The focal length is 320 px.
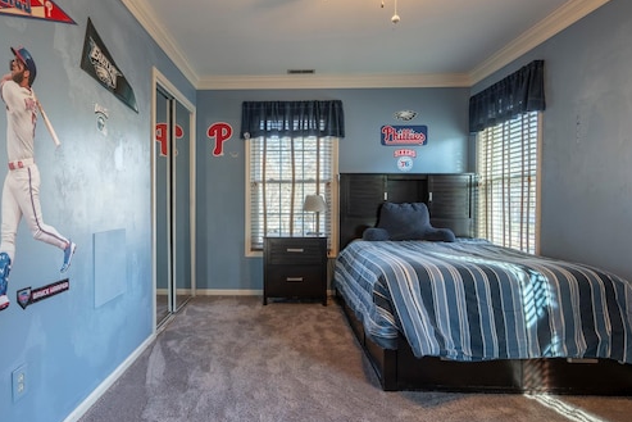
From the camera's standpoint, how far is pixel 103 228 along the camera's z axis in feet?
5.95

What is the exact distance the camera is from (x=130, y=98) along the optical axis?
2.12 metres

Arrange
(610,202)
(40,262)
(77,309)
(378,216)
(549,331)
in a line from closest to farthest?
(40,262), (77,309), (549,331), (610,202), (378,216)

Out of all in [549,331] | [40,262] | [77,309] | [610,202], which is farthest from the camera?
[610,202]

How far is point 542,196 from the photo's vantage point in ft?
9.90

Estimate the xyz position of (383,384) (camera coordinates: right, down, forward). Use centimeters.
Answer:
(39, 105, 203)

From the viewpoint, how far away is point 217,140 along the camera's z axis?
3840 mm

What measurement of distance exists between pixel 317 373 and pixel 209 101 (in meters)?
3.20

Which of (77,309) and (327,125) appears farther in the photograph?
(327,125)

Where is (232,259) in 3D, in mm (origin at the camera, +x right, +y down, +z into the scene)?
(-1044, 595, 3876)

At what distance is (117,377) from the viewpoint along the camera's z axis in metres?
1.94

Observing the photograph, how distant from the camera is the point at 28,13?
1233mm

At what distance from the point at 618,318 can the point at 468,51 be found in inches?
102

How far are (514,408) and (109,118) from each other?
9.51 ft

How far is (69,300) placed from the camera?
4.96ft

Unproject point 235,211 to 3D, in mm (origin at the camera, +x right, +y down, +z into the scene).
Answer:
(-1017, -1, 3893)

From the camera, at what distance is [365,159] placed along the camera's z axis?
4.02 meters

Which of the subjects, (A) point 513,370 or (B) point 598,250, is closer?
(A) point 513,370

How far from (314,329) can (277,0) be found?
2.67m

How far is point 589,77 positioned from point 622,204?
951 mm

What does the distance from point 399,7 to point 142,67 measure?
2.00 meters

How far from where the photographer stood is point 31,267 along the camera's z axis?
4.11ft

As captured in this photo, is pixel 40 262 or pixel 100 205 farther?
pixel 100 205
